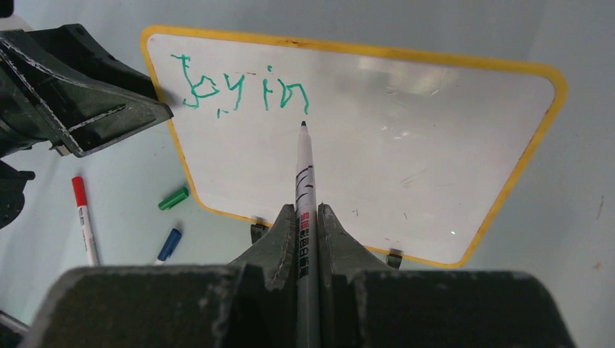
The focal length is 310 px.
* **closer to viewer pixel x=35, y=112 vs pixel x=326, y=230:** pixel x=326, y=230
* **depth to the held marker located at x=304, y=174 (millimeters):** 152
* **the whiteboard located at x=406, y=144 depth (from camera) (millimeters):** 237
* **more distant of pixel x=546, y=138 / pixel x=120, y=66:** pixel x=546, y=138
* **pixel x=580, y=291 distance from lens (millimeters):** 312
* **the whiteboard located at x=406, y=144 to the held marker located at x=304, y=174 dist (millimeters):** 116
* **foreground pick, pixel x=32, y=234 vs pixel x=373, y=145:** pixel x=373, y=145
